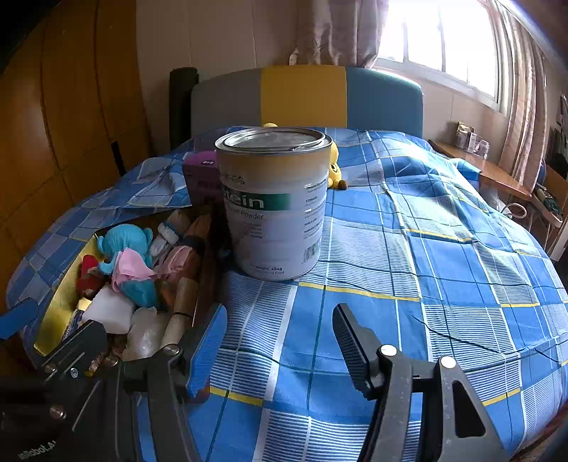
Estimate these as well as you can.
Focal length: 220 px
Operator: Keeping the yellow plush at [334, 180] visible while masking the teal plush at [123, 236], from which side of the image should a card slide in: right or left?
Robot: left
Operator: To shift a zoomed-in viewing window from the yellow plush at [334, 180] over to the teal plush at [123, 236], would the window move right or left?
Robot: left
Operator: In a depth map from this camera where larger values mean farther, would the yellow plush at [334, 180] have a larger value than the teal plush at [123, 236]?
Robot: yes
